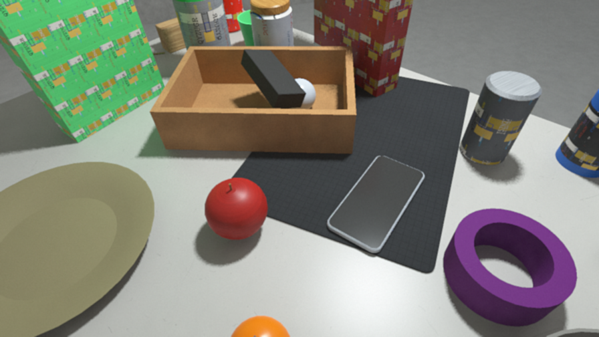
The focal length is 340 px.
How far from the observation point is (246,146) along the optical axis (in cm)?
54.1

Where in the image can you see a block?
(170, 35)

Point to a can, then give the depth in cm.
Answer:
(499, 116), 44.8 cm

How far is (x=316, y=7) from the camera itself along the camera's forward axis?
666 millimetres

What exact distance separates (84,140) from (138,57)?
169 millimetres

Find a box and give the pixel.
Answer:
(273, 79)

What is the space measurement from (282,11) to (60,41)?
0.344 meters

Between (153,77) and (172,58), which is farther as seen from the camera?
(172,58)

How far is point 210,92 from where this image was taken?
2.173ft

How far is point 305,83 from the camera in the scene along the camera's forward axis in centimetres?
57.4

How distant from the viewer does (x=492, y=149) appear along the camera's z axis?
0.484 metres

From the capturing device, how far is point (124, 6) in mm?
552

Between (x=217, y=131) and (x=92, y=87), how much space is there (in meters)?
0.231

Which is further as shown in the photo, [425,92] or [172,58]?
[172,58]

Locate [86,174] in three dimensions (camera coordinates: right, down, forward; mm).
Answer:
(-314, 8, 507)

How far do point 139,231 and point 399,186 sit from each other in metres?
0.345

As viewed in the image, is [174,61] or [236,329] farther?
[174,61]

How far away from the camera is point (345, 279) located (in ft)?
1.300

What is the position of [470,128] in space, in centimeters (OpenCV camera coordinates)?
(24.6, -5.8, 49.7)

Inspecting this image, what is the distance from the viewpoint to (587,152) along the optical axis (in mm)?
467
